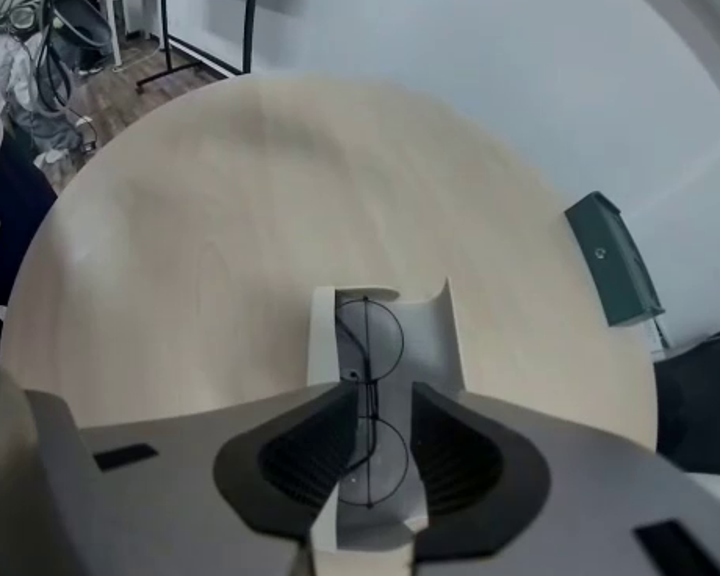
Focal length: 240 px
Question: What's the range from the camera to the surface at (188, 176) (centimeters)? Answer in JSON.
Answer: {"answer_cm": 18}

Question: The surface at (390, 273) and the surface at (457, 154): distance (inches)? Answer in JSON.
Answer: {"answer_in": 10}

